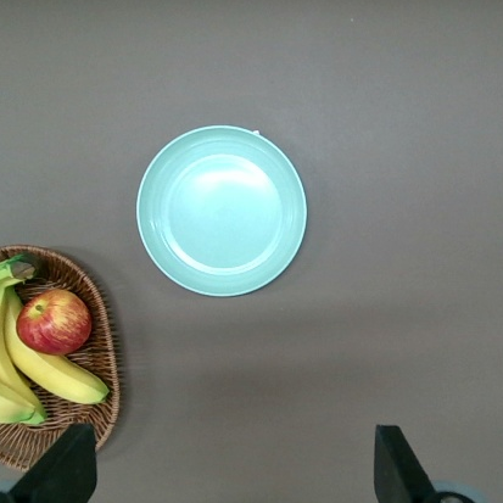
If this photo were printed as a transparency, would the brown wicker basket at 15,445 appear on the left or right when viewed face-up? left
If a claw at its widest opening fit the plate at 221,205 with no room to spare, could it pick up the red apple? yes
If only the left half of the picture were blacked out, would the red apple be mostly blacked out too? yes
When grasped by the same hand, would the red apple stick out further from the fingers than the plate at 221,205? no
